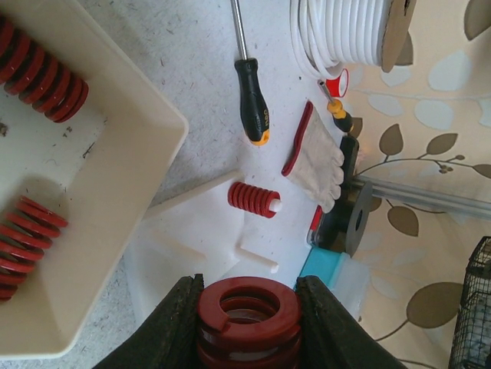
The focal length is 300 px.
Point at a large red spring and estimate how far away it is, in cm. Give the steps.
Position in the image: (33, 74)
Edge pixels: (14, 93), (47, 53)
Apparent size = √((47 - 14)² + (93 - 53)²) = 52 px
Real size ≈ 2.6 cm
Distance from the camera = focal length × real size / apparent size = 300 × 2.6 / 52 = 15.0 cm
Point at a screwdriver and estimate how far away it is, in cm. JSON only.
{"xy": [255, 114], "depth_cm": 33.5}
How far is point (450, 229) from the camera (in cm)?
74.7
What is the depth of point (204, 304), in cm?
8.3
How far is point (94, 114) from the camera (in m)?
0.204
